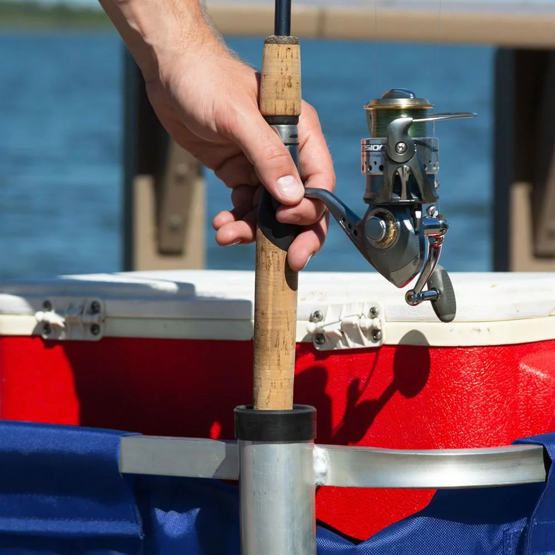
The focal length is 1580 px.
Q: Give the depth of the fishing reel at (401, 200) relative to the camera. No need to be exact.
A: about 1.06 m
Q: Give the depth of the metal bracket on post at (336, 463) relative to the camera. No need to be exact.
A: about 1.07 m
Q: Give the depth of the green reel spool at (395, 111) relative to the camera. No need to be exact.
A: about 1.07 m
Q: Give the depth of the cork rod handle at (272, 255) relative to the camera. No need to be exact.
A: about 1.09 m
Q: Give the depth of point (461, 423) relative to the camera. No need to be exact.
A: about 1.17 m
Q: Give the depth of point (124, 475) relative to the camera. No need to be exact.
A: about 1.14 m
